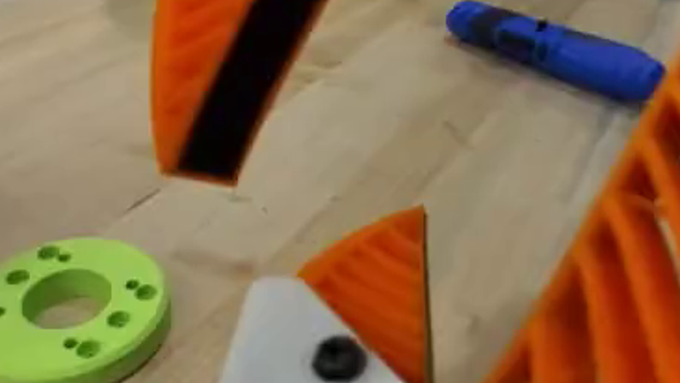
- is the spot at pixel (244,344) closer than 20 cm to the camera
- Yes
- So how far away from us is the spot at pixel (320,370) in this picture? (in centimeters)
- The distance between the lens and the spot at pixel (320,370) is 11.4 cm.
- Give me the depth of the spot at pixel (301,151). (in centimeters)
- In camera coordinates, the spot at pixel (301,151) has a depth of 48.3 cm.
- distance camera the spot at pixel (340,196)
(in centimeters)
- Seen from the camera, the spot at pixel (340,196) lies at a depth of 44.5 cm.
